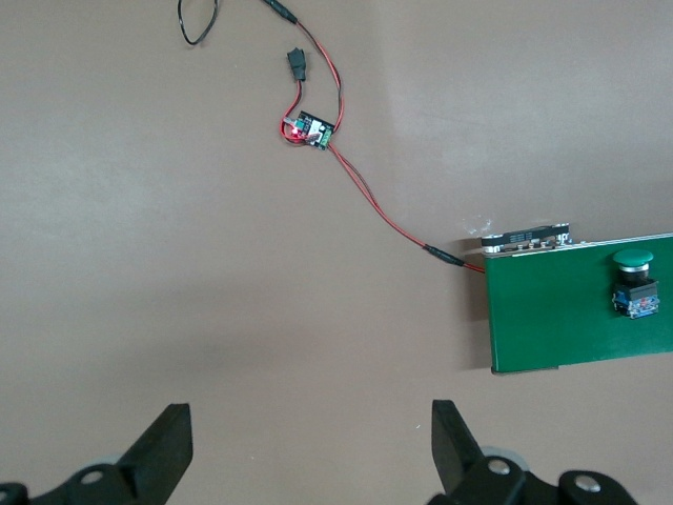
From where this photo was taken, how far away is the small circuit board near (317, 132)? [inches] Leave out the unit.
20.8
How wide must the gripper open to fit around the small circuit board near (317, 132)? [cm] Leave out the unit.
3.3
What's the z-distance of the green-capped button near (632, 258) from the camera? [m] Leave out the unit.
0.484
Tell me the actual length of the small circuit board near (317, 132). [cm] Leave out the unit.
5.0
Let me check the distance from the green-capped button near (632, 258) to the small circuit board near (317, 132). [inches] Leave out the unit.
16.4
